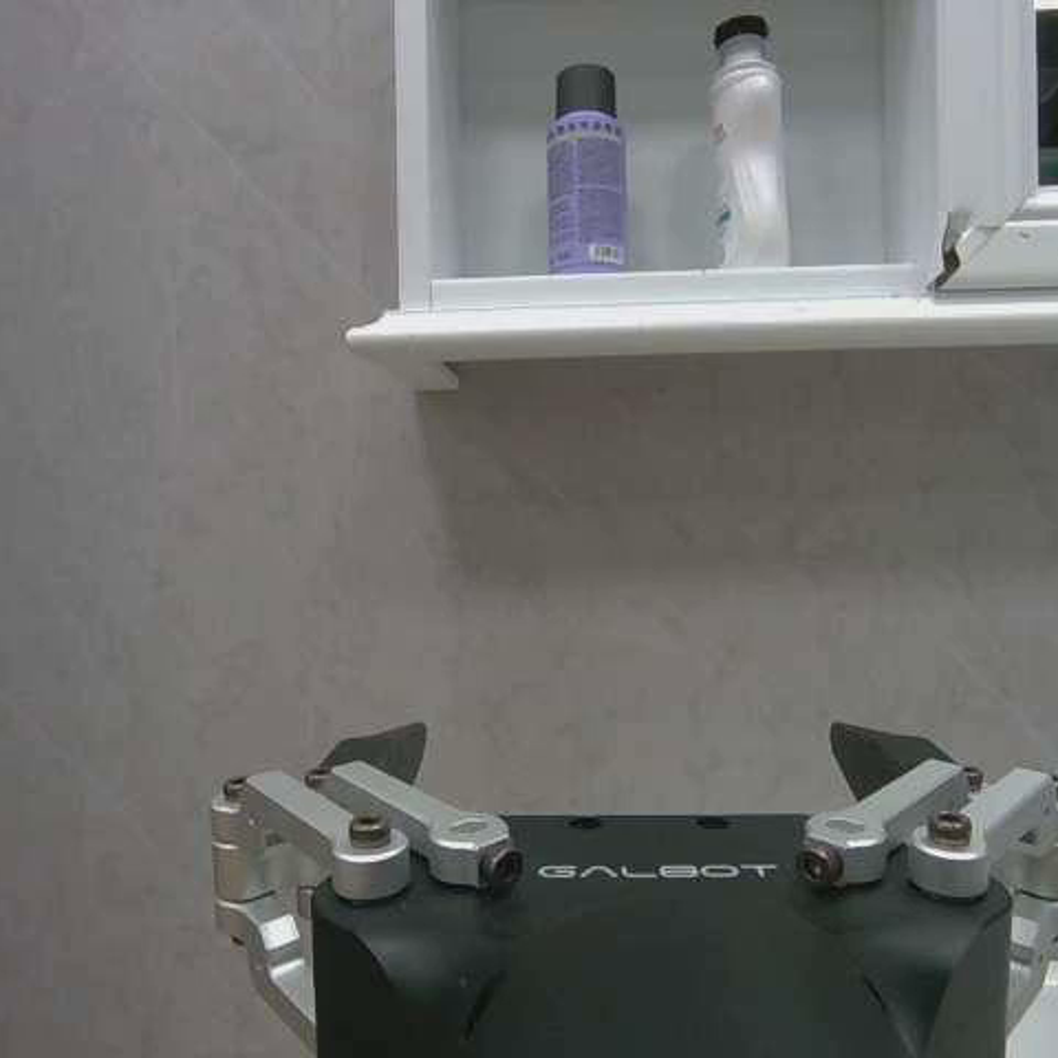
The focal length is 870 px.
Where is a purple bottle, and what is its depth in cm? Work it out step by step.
Position in the image: (585, 137)
Endpoints: (585, 65), (589, 272)
Span in pixels = √((589 - 585)² + (272 - 65)²) = 207 px
True span ≈ 11.7 cm
Depth = focal length · true span / span in pixels = 870 · 11.7 / 207 = 49.2 cm
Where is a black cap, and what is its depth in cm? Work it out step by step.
Position in the image: (585, 87)
Endpoints: (558, 90), (616, 90)
Span in pixels = 616 - 558 = 58 px
True span ≈ 3.2 cm
Depth = focal length · true span / span in pixels = 870 · 3.2 / 58 = 48.0 cm
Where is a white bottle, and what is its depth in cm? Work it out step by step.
Position in the image: (746, 98)
Endpoints: (717, 143), (783, 139)
Span in pixels = √((783 - 717)² + (143 - 139)²) = 66 px
True span ≈ 3.6 cm
Depth = focal length · true span / span in pixels = 870 · 3.6 / 66 = 47.5 cm
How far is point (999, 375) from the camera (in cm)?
53.6
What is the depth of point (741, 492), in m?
0.547
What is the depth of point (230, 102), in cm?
56.7
